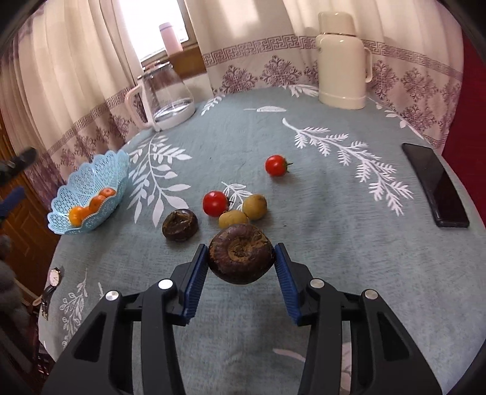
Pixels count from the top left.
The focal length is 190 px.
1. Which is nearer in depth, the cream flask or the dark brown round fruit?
The dark brown round fruit, I think.
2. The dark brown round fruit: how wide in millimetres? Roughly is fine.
Best guess: 38 millimeters.
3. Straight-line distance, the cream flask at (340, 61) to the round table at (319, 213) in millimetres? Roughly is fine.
Best guess: 352 millimeters.
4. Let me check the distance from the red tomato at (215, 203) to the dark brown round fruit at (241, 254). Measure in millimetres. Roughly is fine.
106 millimeters
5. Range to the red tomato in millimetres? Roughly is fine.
Somewhere near 203 millimeters.
